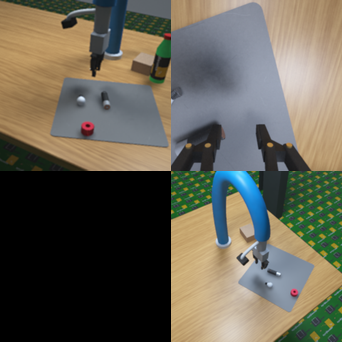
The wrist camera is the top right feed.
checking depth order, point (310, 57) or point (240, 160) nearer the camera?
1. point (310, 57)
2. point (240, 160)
1
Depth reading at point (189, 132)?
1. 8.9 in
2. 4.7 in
1
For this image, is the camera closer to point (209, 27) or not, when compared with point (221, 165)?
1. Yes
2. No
1
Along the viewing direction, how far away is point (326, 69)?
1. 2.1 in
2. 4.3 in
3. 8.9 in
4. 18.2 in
3
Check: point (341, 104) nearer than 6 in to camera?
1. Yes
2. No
2
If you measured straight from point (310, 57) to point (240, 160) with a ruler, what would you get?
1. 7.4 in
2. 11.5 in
1
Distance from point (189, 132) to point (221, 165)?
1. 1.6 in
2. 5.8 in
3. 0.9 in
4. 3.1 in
4
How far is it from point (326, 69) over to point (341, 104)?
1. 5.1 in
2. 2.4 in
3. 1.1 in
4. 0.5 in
2
